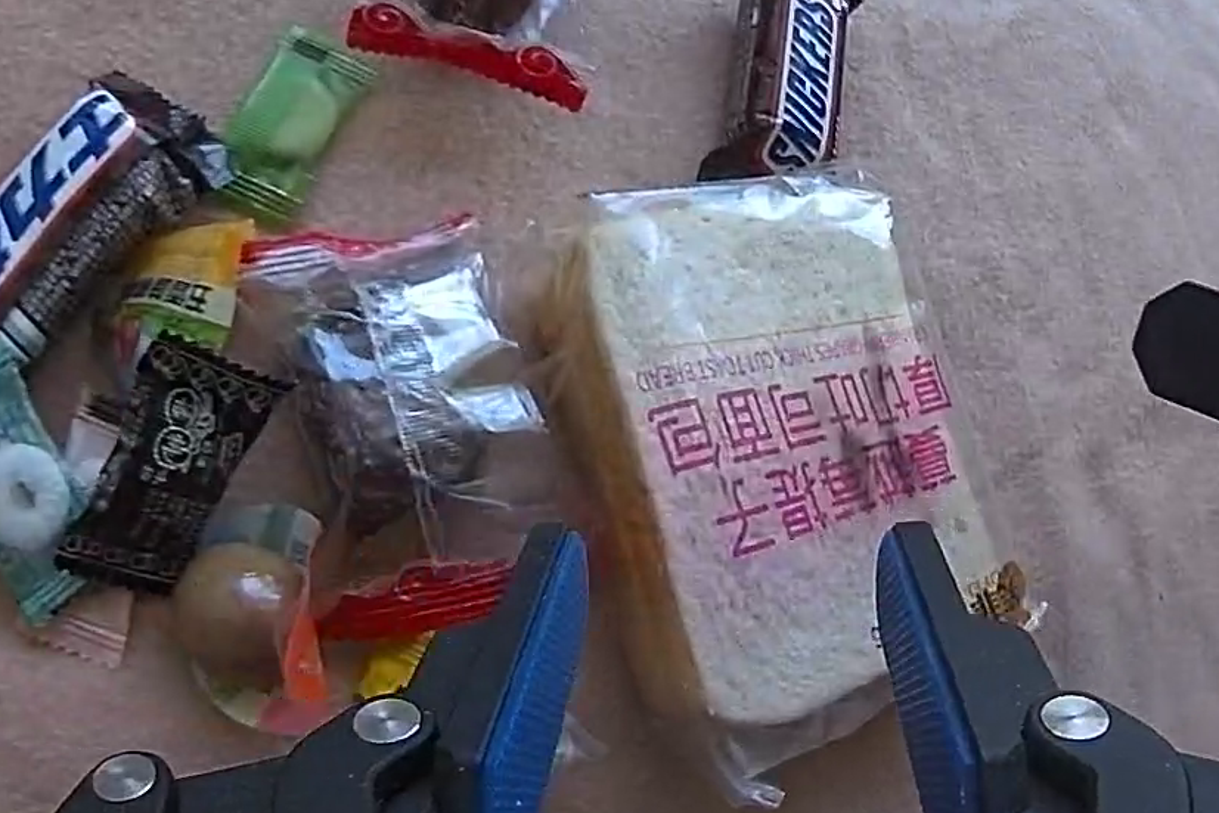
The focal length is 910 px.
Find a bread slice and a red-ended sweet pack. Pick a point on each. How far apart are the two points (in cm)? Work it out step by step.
Bread slice: at (725, 335), depth ≈ 16.8 cm
Red-ended sweet pack: at (487, 2), depth ≈ 19.2 cm
Difference across the image ≈ 9.2 cm
Depth difference = 19.2 - 16.8 = 2.4 cm
Total distance = √(difference across the image² + depth difference²) = √(9.2² + 2.4²) = 9.5 cm
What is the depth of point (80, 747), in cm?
12.0
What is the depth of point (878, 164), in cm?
25.4
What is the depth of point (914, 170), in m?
0.259
